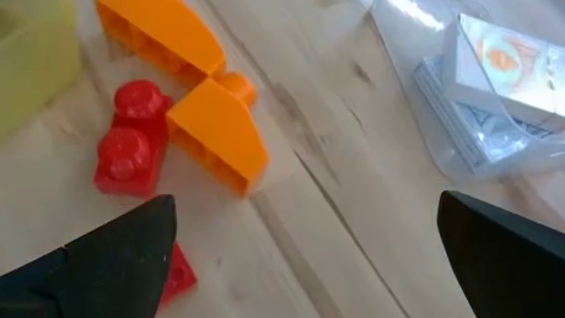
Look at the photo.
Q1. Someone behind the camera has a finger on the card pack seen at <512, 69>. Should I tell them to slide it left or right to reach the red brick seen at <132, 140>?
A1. Left.

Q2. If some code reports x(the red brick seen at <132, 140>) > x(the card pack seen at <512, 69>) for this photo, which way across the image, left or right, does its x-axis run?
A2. Left.

